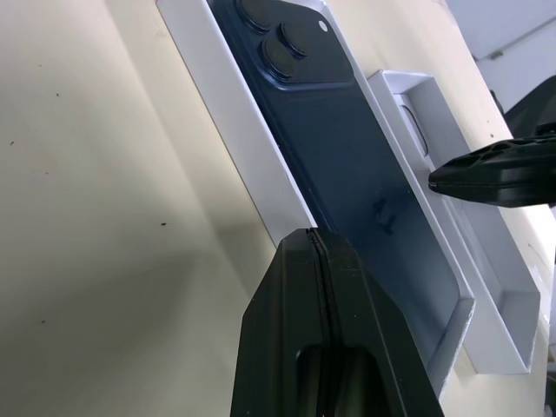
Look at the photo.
1. Let me check the distance from the point near (499, 287) to pixel (55, 246). Use inches. Answer in JSON.
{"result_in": 12.0}
2. What is the depth value of the point near (499, 287)? Use inches. Answer in JSON.
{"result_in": 10.7}
3. For the log: distance between pixel (332, 107) and pixel (508, 265)? Use inches. Answer in JSON.
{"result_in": 8.6}
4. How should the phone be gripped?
Gently, by its side edges, avoiding the lenses.
5. How far does pixel (332, 107) lie from the point of view of this shot? Use inches. Answer in JSON.
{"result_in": 5.9}
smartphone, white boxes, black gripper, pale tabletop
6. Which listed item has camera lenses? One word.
Smartphone
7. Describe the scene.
A dark blue smartphone lies back up in an open white box on a pale tabletop. Another open white box part sits beside it. Black gripper fingers reach in from the bottom of the view, and another black pointed tip is at the right.
